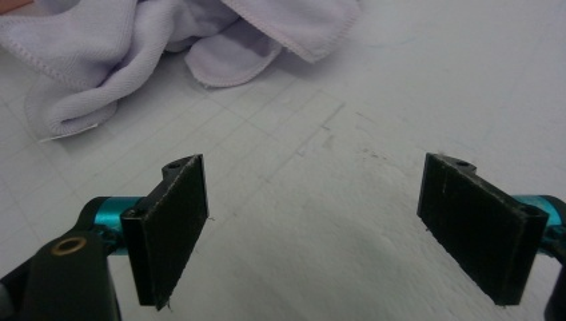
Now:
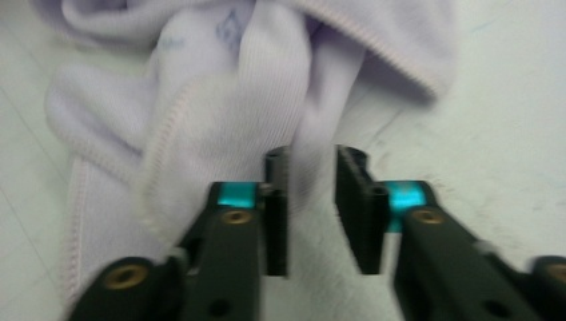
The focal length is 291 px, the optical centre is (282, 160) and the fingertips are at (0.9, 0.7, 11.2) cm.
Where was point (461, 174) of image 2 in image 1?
[393, 146]
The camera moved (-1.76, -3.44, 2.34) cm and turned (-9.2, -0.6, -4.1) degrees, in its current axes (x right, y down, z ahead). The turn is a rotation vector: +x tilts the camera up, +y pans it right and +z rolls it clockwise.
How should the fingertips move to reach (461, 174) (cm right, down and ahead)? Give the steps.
In image 1: (393, 146)
Lens distortion: small
Corrected for the turn = (393, 146) rotated by (9.2, 0.6, 4.1) degrees = (401, 107)
Shift in y = 107 − 174 = -67 px
Pixels from centre = 107 − 160 = -53 px
Depth = (focal length × move down − pixels from centre × move ahead) ÷ shift = (291 × (-3.44) − (-53) × 2.34) ÷ (-67) = (-1001.04 − (-124.02)) ÷ (-67) = -877.02 ÷ (-67) = 13.1 cm
Right of the camera = (x − centre x) × depth ÷ focal length = (461 − 282) × 13.1 ÷ 291 = 8.1 cm
Down from the camera = (y − centre y) × depth ÷ focal length = (174 − 160) × 13.1 ÷ 291 = 0.6 cm
Offset = (right, down, depth) − fingertips = (8.1, 0.6, 13.1) − (0.9, 0.7, 11.2) = (7.2, -0.1, 1.9) cm
Between the fingers? no
